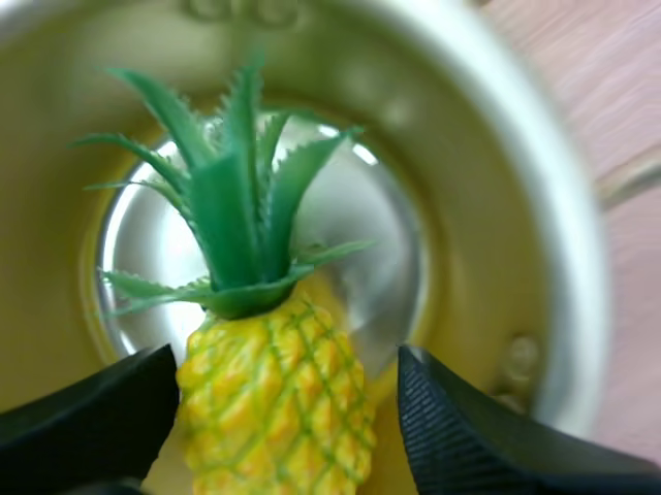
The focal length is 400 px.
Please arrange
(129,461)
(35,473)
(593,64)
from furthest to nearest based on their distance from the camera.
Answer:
(593,64) > (129,461) > (35,473)

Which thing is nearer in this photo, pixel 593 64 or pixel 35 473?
pixel 35 473

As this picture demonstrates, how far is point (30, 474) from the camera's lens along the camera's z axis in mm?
63

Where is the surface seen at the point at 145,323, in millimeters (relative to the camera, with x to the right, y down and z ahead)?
(-76, 29, 161)

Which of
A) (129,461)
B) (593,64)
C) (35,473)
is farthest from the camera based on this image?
(593,64)

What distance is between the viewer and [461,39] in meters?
0.08

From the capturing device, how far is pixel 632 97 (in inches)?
5.82

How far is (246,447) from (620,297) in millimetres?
150

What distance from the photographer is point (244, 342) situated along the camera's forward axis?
0.10 m

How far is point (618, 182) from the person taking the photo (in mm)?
151

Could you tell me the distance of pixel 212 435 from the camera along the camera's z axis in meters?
0.10

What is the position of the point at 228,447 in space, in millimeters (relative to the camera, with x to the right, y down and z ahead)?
(-25, 46, 94)

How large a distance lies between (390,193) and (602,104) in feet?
0.28

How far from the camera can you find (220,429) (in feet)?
0.31

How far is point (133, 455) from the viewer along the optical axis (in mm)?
92

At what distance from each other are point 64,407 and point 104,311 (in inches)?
3.80

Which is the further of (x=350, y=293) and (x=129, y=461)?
(x=350, y=293)

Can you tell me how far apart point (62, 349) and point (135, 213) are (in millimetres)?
61

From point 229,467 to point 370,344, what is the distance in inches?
3.01

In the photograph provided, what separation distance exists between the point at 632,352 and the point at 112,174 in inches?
8.44

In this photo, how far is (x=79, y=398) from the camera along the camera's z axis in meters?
0.08

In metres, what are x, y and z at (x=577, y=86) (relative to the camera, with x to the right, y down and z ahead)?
(0.091, -0.062, 0.147)
